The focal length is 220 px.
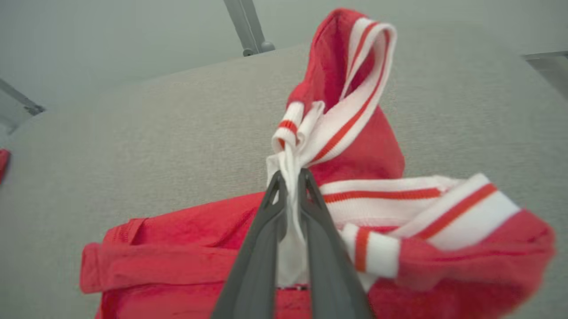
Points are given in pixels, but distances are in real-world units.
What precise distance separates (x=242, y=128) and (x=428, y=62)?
0.27 meters

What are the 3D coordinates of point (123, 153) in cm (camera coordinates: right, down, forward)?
(-23.1, -0.7, 31.0)

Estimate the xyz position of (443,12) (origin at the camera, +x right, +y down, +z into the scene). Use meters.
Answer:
(0.432, -0.393, 0.562)

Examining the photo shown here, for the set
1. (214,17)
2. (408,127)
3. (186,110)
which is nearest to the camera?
(408,127)

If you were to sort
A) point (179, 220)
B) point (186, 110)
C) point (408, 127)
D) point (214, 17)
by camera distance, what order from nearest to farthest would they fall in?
1. point (179, 220)
2. point (408, 127)
3. point (186, 110)
4. point (214, 17)

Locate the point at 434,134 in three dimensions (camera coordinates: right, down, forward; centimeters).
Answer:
(16.6, -2.5, 23.5)

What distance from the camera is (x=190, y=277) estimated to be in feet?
0.54

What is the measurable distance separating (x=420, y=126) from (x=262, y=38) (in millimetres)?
560

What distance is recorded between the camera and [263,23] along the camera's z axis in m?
0.62

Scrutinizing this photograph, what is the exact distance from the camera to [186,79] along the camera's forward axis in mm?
382

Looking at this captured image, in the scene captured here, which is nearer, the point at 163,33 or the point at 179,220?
the point at 179,220

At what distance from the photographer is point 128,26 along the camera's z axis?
609 mm

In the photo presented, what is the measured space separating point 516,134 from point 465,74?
0.328ft

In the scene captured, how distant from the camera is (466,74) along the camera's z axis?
0.899 feet

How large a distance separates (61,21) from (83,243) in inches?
28.61

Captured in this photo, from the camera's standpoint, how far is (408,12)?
1.861ft

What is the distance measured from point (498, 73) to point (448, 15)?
43.7cm

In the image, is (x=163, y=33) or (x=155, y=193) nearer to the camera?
(x=155, y=193)

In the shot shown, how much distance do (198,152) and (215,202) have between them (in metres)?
0.10

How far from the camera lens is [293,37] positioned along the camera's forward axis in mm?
646

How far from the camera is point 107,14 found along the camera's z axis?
0.58m

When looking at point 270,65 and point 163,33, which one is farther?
point 163,33

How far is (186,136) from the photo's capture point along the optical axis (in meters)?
0.30
